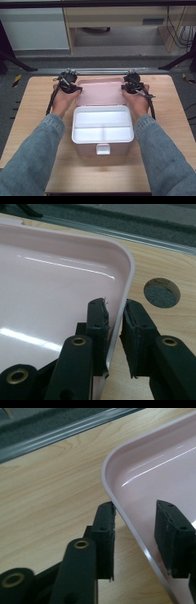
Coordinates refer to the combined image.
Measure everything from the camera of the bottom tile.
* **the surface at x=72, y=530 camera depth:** 219 mm
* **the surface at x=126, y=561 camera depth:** 195 mm
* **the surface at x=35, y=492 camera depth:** 248 mm
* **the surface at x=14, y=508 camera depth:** 243 mm
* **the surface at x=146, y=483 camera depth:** 154 mm
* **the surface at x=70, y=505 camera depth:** 233 mm
